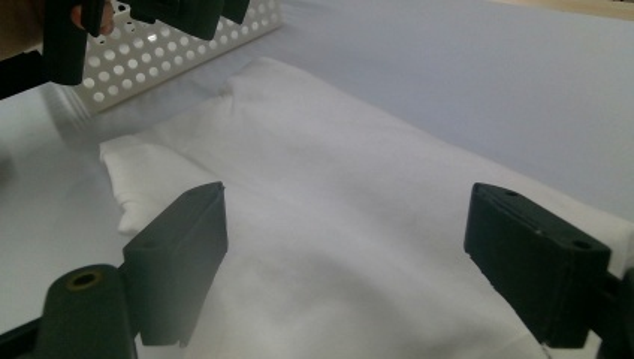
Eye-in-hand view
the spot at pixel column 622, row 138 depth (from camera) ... 19.5 cm.
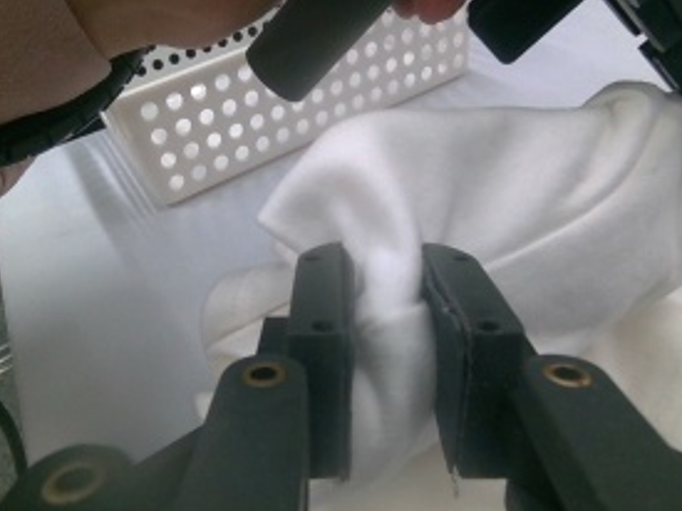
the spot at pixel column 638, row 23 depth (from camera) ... 14.2 cm.
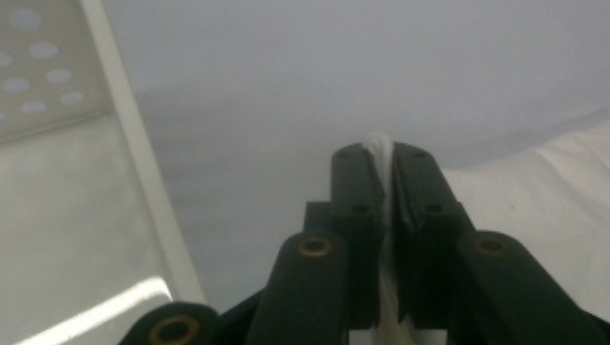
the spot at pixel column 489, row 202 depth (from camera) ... 21.5 cm.
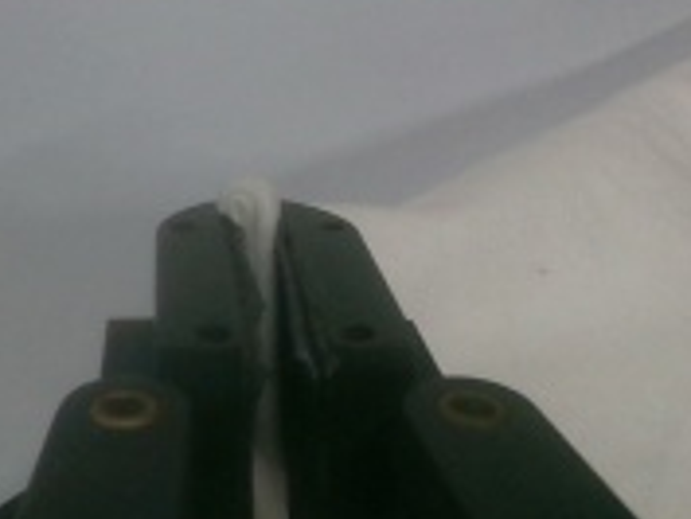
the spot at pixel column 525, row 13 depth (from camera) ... 23.2 cm.
